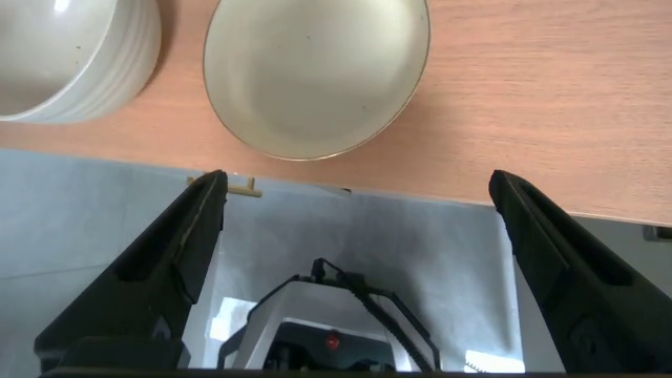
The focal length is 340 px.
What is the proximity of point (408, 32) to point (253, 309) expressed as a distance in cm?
75.8

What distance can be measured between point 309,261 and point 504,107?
0.860m

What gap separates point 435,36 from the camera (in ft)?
0.722

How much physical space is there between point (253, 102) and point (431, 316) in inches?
33.17

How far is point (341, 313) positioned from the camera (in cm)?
74.8

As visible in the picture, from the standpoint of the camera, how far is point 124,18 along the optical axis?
0.666ft

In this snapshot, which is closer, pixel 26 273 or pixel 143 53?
pixel 143 53

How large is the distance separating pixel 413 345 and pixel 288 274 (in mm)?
433

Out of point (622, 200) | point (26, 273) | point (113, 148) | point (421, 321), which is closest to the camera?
point (622, 200)

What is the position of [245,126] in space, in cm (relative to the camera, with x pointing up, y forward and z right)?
(4.0, 22.8, -5.9)

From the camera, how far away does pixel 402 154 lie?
211mm

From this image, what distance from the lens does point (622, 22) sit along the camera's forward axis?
0.197 meters

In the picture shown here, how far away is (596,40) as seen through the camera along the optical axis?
198 millimetres

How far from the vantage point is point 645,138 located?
184 millimetres

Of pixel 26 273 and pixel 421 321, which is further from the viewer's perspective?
pixel 421 321

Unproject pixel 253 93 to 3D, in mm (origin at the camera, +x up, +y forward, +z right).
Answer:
(65, 242, -57)

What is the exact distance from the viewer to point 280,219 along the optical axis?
103.0 centimetres

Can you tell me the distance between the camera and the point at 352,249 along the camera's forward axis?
97.5cm

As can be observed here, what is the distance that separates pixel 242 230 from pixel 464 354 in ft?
2.324

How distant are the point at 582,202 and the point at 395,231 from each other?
2.539 feet

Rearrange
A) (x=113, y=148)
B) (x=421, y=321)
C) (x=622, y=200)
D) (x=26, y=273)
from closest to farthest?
(x=622, y=200) < (x=113, y=148) < (x=26, y=273) < (x=421, y=321)

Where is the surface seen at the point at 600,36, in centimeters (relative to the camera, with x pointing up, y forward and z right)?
(8.7, 19.8, 15.2)
